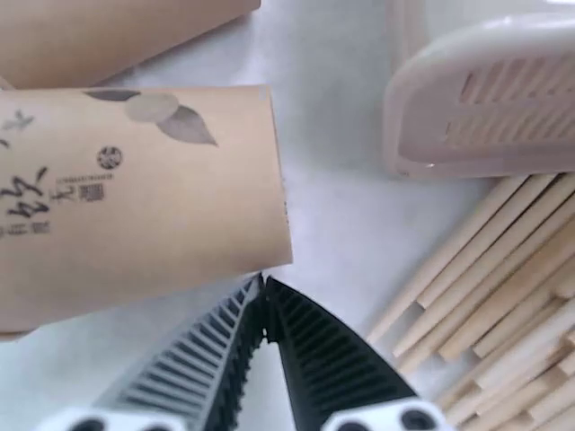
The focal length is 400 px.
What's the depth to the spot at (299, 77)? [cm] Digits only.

18.2

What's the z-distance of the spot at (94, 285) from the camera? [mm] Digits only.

119

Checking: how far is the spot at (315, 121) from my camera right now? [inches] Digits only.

7.1

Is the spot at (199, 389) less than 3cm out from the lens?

No

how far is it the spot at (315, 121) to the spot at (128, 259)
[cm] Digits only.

10.1

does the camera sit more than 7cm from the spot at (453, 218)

Yes

